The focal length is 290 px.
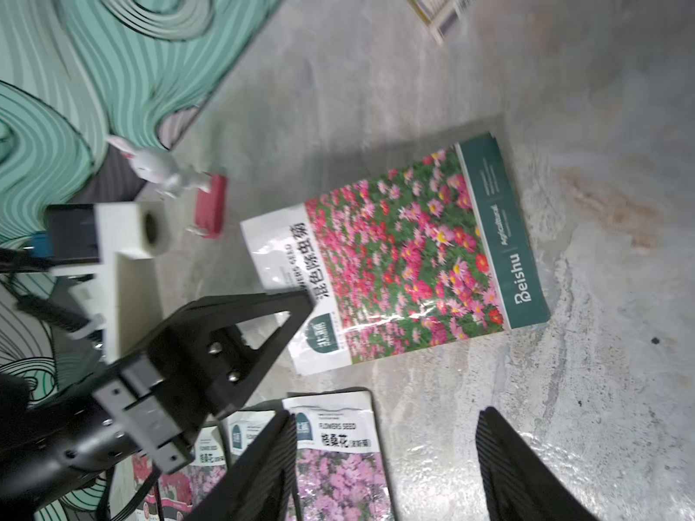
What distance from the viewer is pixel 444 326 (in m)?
0.182

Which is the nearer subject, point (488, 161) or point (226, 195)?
point (488, 161)

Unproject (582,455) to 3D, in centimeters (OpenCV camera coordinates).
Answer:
(12.9, 10.0, 14.8)

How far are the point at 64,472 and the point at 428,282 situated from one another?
0.779 feet

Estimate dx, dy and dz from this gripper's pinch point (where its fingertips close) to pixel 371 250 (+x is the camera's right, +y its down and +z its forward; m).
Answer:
(0.006, -0.056, 0.096)

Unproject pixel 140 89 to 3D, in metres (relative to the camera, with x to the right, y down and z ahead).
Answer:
(-0.276, -0.216, 0.426)

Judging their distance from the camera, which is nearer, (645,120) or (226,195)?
(645,120)

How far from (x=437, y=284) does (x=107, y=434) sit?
21.1cm

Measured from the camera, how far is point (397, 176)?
0.178 m

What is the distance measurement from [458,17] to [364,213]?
137 mm

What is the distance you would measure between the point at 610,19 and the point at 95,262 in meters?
0.302

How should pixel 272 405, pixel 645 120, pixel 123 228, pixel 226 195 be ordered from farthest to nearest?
pixel 226 195
pixel 272 405
pixel 123 228
pixel 645 120

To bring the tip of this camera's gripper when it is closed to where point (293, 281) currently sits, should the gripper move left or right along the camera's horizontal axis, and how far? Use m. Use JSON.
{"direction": "left", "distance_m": 0.047}

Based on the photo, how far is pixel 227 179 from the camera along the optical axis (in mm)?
362

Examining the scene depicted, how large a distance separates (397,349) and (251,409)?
22.2 centimetres

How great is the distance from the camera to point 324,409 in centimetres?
26.6

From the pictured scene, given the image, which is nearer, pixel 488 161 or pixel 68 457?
pixel 488 161

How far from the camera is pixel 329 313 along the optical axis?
8.25 inches

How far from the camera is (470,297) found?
0.173 m

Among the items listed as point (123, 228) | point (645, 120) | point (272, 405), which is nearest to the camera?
point (645, 120)

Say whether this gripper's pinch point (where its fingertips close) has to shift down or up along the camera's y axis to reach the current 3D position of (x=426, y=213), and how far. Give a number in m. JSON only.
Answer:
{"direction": "up", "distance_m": 0.076}

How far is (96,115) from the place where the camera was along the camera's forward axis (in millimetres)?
455

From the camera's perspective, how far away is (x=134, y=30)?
36.0 cm

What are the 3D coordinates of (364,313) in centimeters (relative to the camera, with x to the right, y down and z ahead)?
(1.3, 3.4, 20.1)

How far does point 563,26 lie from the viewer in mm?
150

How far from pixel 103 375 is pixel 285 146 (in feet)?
0.708

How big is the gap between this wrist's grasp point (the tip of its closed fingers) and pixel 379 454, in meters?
0.164
